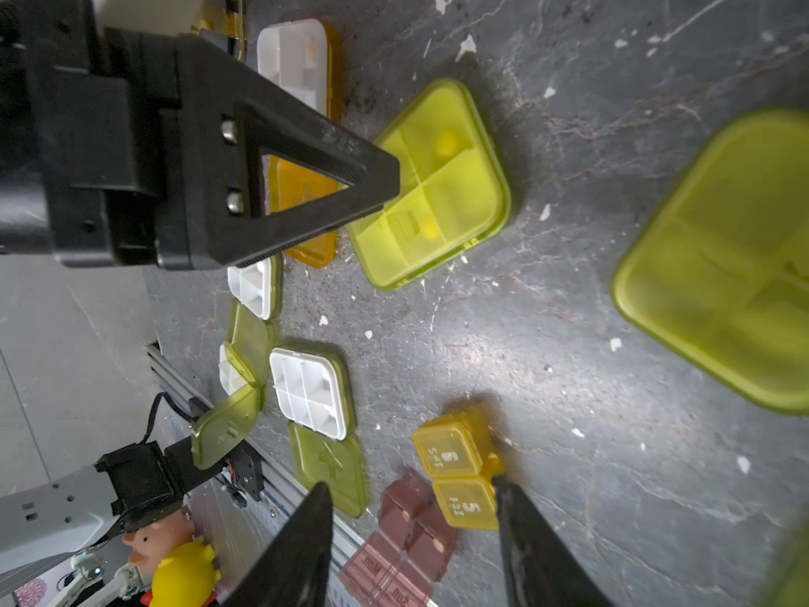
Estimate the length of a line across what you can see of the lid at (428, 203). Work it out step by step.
Physical size ≈ 7.0 cm
Edge pixels: (387, 128), (456, 254)
Apparent size = √((456 - 387)² + (254 - 128)²) = 144 px
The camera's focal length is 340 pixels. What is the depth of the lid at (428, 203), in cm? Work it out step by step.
Distance from the camera = focal length · physical size / apparent size = 340 · 7.0 / 144 = 16.5 cm
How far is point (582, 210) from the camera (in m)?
0.15
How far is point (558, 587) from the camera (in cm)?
6.2
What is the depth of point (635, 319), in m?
0.13
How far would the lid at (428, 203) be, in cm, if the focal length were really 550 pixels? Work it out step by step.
Distance from the camera = focal length · physical size / apparent size = 550 · 7.0 / 144 = 26.7 cm
